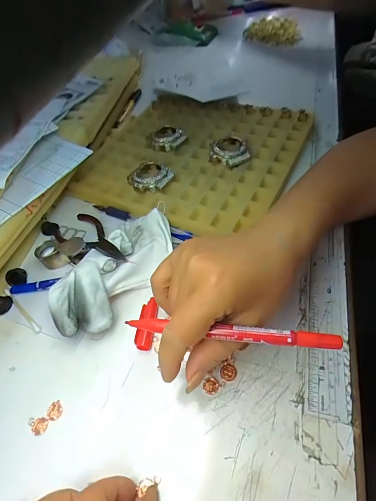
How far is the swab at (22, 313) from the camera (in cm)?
27.7
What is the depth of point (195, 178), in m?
0.373
